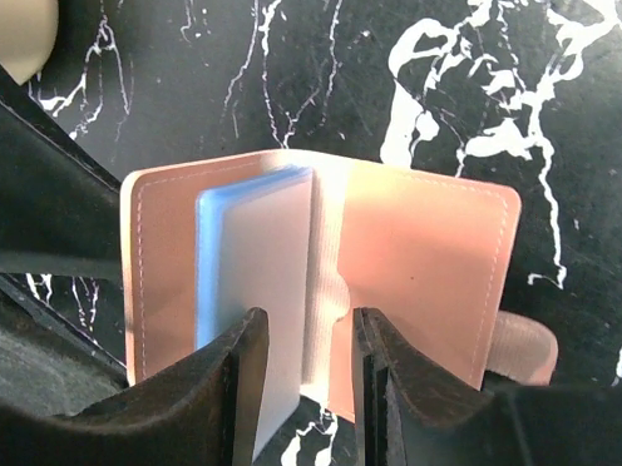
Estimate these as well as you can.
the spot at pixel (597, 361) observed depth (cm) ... 14.3
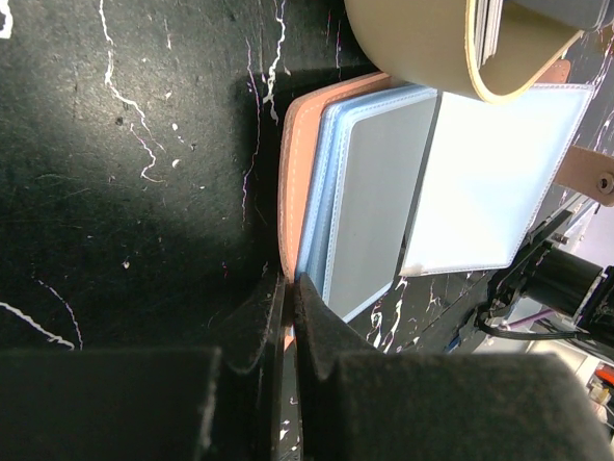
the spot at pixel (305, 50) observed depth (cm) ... 11.6
